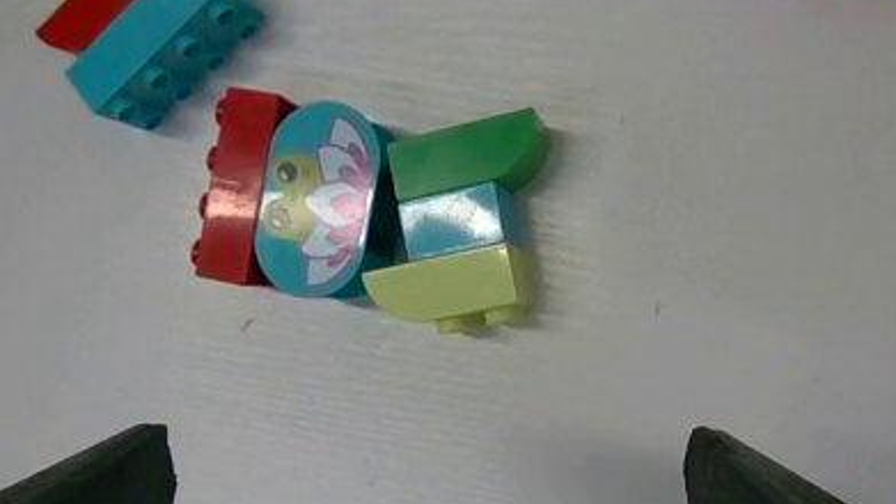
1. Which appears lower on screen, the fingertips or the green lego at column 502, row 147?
the fingertips
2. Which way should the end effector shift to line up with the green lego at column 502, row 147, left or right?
right
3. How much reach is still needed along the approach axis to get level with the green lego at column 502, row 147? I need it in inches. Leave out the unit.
5.4
